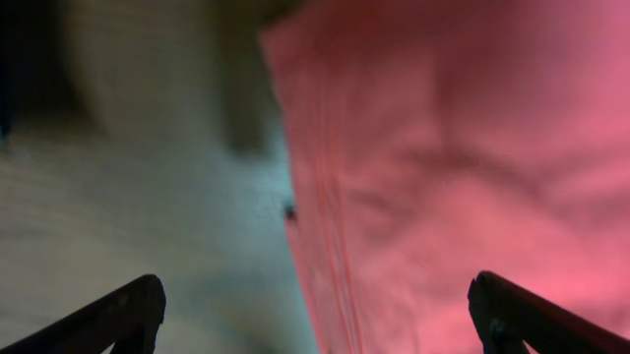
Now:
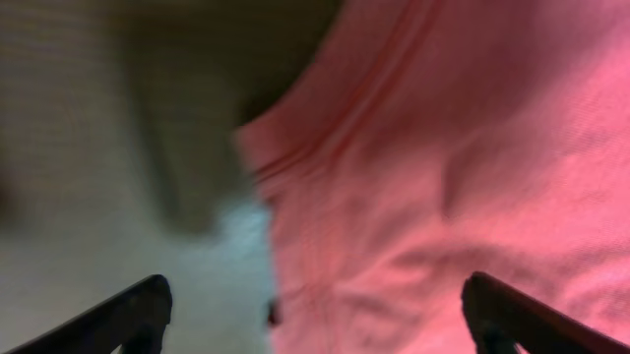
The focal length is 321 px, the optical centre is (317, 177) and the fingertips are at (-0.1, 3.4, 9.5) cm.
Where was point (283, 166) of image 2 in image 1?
[298, 65]
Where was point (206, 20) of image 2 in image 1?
out of view
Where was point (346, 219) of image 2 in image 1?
[350, 116]
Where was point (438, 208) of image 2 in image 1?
[431, 108]
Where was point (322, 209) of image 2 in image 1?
[329, 105]
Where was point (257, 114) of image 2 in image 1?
[278, 13]
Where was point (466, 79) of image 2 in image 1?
out of view
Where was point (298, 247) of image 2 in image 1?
[309, 143]
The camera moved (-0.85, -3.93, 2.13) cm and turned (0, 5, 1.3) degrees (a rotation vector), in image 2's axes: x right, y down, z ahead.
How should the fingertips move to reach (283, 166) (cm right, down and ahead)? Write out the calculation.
Same point in image 1: (298, 65)
Lens distortion: small
With the camera's turn undone = (298, 65) rotated by (0, -5, -1.3) degrees = (267, 65)
Parallax in y = 65 - 166 = -101 px
Pixels from centre = 65 - 177 = -112 px
Depth = (focal length × move down - pixels from centre × move ahead) / parallax = (321 × (-3.93) - (-112) × 2.13) / (-101) = (-1261.53 - (-238.56)) / (-101) = -1022.97 / (-101) = 10.1 cm
Right of the camera = (x - centre x) × depth / focal length = (283 - 317) × 10.1 / 321 = -1.1 cm
Down from the camera = (y - centre y) × depth / focal length = (166 - 177) × 10.1 / 321 = -0.3 cm
From the fingertips = (right, down, depth) - fingertips = (-1.1, -0.3, 10.1) - (-0.1, 3.4, 9.5) = (-1.0, -3.7, 0.6) cm
Between the fingers? no
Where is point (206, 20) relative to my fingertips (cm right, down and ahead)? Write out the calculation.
Same point in image 1: out of view, so can't triangulate
Estimated depth ≈ 8.5 cm
Right of the camera = (x - centre x) × depth / focal length = (206 - 317) × 8.5 / 321 = -2.9 cm
Down from the camera = (y - centre y) × depth / focal length = (20 - 177) × 8.5 / 321 = -4.2 cm
From the fingertips = (right, down, depth) - fingertips = (-2.9, -4.2, 8.5) - (-0.1, 3.4, 9.5) = (-2.8, -7.6, -1.0) cm
Between the fingers? no
